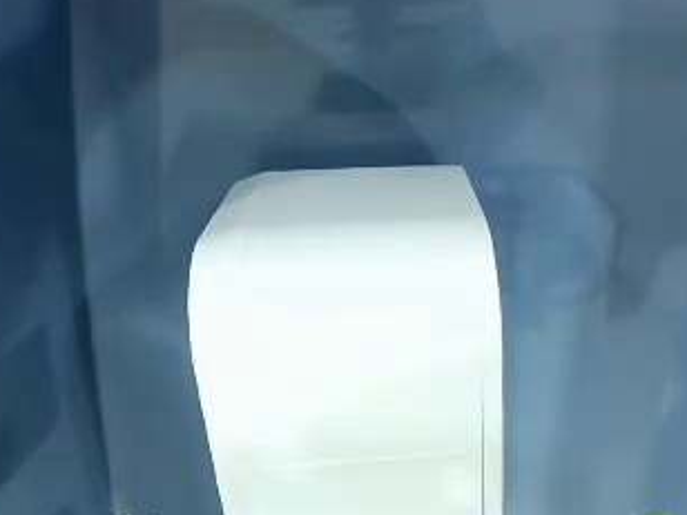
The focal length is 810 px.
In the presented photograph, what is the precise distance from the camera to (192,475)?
21.8 centimetres

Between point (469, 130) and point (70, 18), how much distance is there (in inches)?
3.75

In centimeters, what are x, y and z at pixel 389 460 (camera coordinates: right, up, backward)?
(0.7, -3.2, -12.4)

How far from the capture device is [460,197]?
13.8 centimetres

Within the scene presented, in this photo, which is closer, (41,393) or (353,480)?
(353,480)

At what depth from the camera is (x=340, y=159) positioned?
0.609 feet

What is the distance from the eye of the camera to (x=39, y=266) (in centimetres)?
17.0

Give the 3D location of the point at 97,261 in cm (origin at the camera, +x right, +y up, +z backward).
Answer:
(-6.1, -0.1, -19.4)

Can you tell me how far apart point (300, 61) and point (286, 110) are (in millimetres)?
12

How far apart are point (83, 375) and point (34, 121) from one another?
67 millimetres

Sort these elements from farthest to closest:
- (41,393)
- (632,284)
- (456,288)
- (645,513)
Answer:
(645,513), (632,284), (41,393), (456,288)

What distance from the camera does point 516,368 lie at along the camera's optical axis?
8.02 inches

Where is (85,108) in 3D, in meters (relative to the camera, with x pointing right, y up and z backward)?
(-0.060, 0.035, -0.181)

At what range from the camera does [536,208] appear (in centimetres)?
18.9

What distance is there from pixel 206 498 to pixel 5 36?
138 mm

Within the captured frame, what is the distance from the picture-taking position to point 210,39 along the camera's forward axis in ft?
0.581

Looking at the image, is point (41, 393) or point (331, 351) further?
point (41, 393)

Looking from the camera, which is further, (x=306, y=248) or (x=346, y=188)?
(x=346, y=188)

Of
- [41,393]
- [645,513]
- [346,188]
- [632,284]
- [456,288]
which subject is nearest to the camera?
[456,288]

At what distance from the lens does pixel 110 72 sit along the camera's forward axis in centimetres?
17.9

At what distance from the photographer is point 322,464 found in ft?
0.408

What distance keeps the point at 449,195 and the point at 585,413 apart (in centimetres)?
9.8

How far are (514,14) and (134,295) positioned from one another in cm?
11.3
